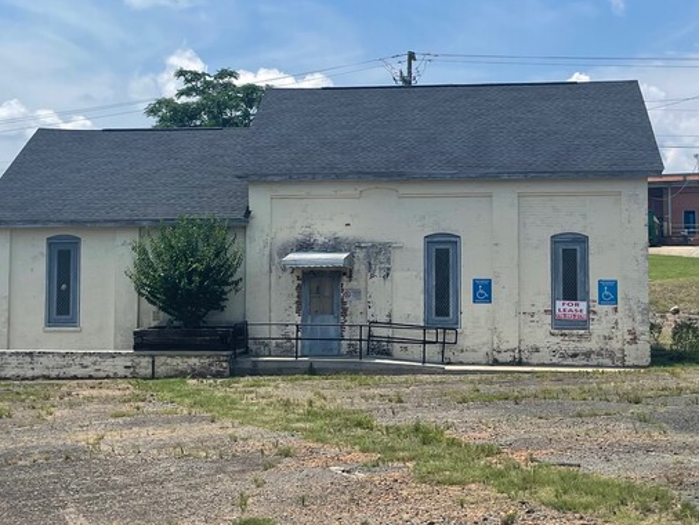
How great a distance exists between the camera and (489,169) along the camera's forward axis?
82.2ft

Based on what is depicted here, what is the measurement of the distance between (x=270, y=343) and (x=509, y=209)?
6.80 m

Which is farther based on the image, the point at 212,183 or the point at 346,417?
the point at 212,183

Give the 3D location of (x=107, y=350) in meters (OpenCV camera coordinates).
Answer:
(-6.11, 2.21, 25.91)

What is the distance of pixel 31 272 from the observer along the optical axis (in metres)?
26.8

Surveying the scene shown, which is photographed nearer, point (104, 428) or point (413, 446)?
point (413, 446)

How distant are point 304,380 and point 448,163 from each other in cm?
689

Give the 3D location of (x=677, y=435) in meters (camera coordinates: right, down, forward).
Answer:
(4.06, 2.14, 12.97)

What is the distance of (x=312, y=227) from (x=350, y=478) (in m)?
15.7

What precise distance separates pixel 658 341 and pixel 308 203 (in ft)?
34.1

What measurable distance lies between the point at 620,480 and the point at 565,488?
839 mm

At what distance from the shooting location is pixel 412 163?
25.8 m

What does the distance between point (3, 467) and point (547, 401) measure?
913 centimetres

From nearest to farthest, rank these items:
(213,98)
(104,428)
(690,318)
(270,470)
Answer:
(270,470)
(104,428)
(690,318)
(213,98)

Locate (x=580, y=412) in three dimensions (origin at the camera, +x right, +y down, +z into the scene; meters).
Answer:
(3.44, 2.23, 15.54)

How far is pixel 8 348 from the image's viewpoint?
26.7 meters

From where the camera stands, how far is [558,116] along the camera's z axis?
89.7ft

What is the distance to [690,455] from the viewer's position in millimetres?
11490

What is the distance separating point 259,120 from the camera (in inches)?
1126

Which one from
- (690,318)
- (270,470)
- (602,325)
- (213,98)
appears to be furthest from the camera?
(213,98)

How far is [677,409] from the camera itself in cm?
1565

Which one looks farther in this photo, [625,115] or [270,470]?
[625,115]

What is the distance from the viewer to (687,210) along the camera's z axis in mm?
60420
